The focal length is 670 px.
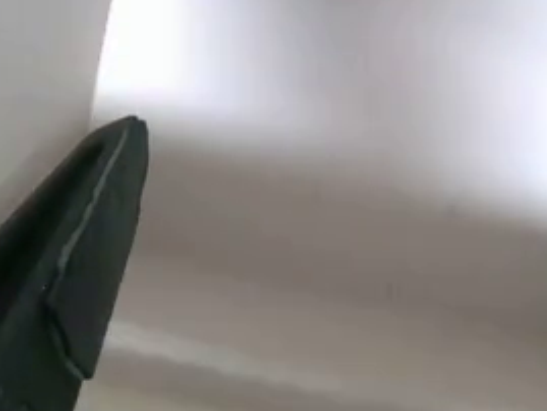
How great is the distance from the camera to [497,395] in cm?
25.9

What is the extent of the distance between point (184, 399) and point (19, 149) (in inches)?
5.27

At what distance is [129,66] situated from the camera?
360 millimetres

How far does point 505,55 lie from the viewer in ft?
1.05

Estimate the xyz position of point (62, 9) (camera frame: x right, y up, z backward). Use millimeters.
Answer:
(-93, 88, -302)

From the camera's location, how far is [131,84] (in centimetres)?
36.2

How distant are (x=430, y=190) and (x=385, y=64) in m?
0.07

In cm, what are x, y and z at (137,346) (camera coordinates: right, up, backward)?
(-5.0, -5.2, -26.1)

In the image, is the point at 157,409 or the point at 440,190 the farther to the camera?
the point at 440,190

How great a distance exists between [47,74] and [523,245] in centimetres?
24.9

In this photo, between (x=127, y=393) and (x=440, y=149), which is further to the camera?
(x=440, y=149)

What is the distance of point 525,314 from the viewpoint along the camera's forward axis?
35.8 centimetres

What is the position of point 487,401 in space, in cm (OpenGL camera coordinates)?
(8.2, -7.5, -25.2)

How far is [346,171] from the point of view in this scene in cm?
35.3

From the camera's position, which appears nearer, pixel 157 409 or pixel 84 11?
pixel 157 409

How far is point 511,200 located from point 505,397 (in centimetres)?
11.7

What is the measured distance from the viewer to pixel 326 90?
0.34 metres

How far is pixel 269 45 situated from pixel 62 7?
100 mm

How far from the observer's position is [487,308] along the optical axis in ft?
1.18

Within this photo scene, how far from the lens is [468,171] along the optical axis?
339mm

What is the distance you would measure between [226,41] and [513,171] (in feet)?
0.54
